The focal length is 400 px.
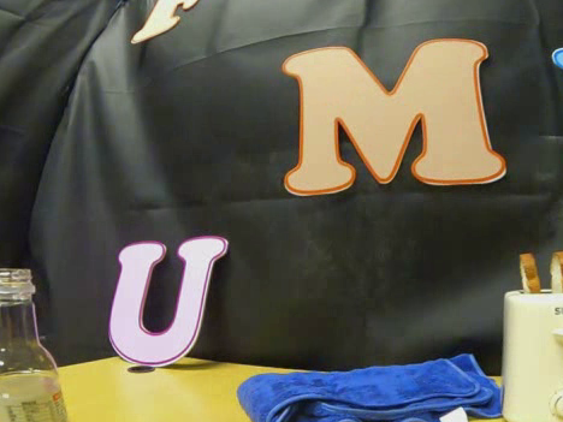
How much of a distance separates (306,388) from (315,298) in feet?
1.03

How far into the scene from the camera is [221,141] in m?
0.84

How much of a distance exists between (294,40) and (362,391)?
77.5 cm

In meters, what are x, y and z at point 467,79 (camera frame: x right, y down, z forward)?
(0.309, -0.281, 0.601)

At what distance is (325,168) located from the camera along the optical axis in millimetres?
687

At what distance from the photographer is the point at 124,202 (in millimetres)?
956

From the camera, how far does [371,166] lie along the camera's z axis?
2.162 ft

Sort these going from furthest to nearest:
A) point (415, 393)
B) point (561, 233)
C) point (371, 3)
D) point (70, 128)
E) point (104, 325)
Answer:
point (70, 128)
point (104, 325)
point (371, 3)
point (561, 233)
point (415, 393)

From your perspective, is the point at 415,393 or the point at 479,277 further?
the point at 479,277

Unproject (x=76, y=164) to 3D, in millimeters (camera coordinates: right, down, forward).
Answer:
(-588, -172, 986)

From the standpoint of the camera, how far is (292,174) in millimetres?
710

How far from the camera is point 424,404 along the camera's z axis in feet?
1.28

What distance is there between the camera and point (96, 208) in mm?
962

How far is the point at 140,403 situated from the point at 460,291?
1.889 feet

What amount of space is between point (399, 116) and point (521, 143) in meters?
0.22

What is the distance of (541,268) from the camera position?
525mm

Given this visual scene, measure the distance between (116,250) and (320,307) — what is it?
567 millimetres

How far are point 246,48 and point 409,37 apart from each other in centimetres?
36.9

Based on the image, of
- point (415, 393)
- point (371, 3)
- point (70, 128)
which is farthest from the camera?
point (70, 128)

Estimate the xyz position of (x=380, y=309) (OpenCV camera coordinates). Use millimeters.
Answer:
(178, 202, 660)

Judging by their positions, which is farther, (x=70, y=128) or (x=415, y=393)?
(x=70, y=128)

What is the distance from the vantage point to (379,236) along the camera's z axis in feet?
2.17

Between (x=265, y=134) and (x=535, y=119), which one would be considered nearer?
(x=535, y=119)
